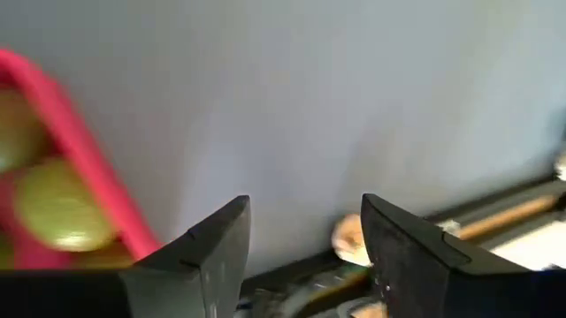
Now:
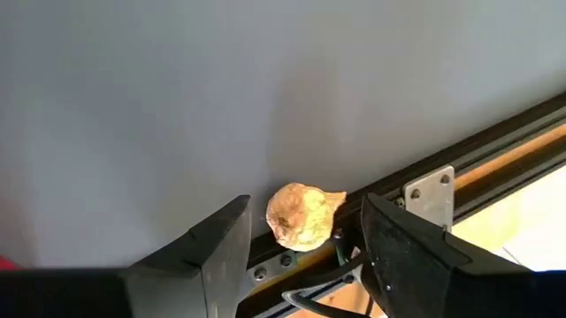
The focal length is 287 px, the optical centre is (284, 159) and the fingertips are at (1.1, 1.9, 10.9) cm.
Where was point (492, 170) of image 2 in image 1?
[485, 230]
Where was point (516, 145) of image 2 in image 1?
[503, 211]
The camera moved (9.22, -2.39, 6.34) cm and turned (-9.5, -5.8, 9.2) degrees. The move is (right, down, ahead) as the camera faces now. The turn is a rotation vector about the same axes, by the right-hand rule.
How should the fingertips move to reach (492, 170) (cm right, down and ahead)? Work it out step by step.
Match in image 1: (485, 230)
Lens distortion: small
With the camera's turn undone = (485, 230) rotated by (9.5, 5.8, -9.2) degrees = (533, 148)
Shift in x = 533 - 492 = 41 px
Pixels from centre = 533 - 284 = 249 px
Depth = (focal length * move right - pixels from centre * move ahead) / shift = (287 * 9.22 - 249 * 6.34) / 41 = (2646.14 - 1578.66) / 41 = 1067.48 / 41 = 26.0 cm
Right of the camera: about 19.0 cm
Down from the camera: about 0.9 cm
From the fingertips = (right, down, depth) - fingertips = (19.0, 0.9, 26.0) - (1.1, 1.9, 10.9) = (17.9, -1.0, 15.1) cm
Between the fingers? no
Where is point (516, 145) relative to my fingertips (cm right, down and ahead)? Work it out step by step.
Match in image 1: (503, 211)
Lens distortion: small
With the camera's turn undone = (503, 211) rotated by (9.5, 5.8, -9.2) degrees = (553, 125)
Shift in x = 553 - 516 = 37 px
Pixels from centre = 553 - 284 = 269 px
Depth = (focal length * move right - pixels from centre * move ahead) / shift = (287 * 9.22 - 269 * 6.34) / 37 = (2646.14 - 1705.46) / 37 = 940.68 / 37 = 25.4 cm
Right of the camera: about 20.9 cm
Down from the camera: about -1.3 cm
From the fingertips = (right, down, depth) - fingertips = (20.9, -1.3, 25.4) - (1.1, 1.9, 10.9) = (19.8, -3.2, 14.5) cm
Between the fingers? no
